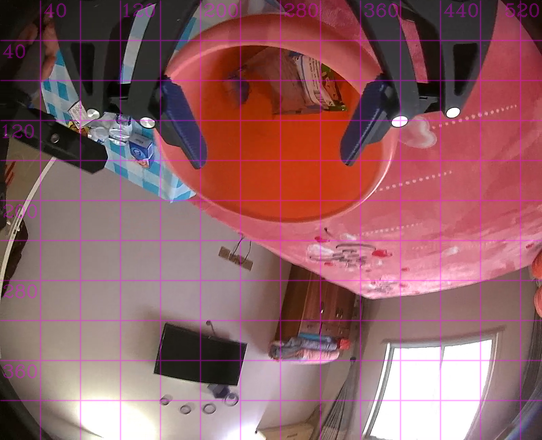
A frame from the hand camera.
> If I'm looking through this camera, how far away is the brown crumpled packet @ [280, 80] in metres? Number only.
0.237
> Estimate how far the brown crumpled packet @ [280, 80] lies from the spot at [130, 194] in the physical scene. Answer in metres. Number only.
1.571
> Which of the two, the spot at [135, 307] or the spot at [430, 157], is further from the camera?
spot at [135, 307]
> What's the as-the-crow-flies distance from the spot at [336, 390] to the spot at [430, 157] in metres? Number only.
2.861
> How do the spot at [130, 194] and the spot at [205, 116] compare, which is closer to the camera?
spot at [205, 116]
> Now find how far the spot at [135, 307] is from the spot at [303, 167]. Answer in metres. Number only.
1.521
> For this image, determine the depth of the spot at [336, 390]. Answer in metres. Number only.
1.917
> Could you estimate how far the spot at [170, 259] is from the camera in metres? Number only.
1.439
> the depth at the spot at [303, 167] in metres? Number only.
0.269
